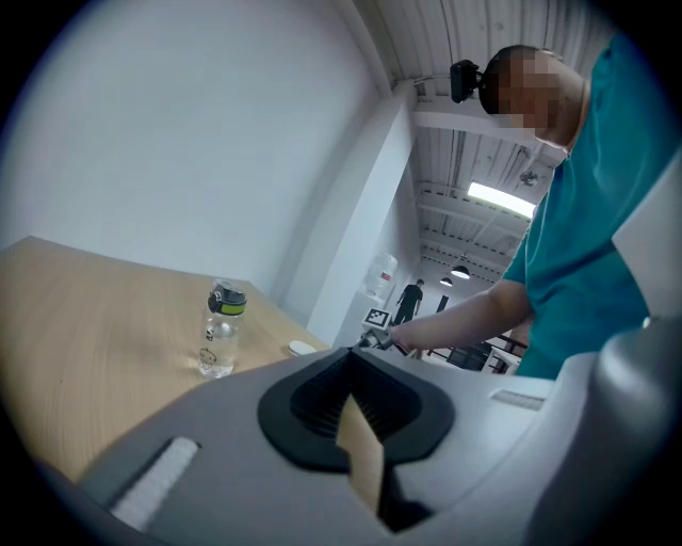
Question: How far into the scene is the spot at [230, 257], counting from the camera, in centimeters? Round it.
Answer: about 63 centimeters

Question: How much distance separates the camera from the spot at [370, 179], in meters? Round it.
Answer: about 0.90 meters

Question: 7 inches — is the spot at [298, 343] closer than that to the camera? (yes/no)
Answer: no

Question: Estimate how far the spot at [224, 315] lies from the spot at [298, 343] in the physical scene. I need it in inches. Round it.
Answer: about 10 inches

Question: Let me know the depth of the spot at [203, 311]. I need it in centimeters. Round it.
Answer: about 36 centimeters

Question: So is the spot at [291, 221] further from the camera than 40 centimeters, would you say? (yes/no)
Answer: yes

